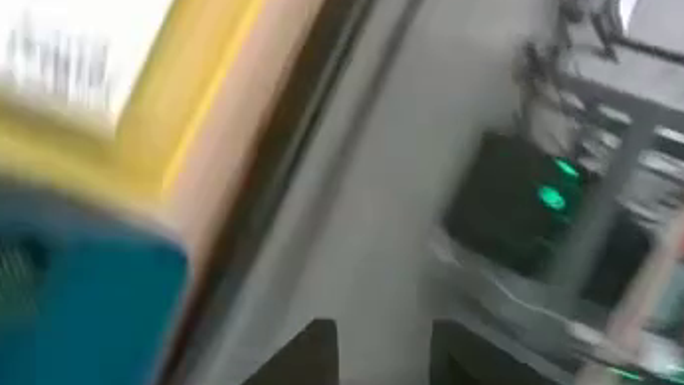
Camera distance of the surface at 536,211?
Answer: 2.48 m.
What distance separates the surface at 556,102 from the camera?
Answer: 2.67 m.
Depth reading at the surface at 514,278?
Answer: 2.45 m.
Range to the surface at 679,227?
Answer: 2.36 m.
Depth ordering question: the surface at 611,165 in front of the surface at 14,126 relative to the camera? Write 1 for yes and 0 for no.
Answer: 0
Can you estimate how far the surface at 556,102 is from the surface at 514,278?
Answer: 0.76 m.
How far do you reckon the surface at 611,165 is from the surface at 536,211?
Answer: 0.33 m.
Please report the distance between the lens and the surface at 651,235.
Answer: 2.33 m.
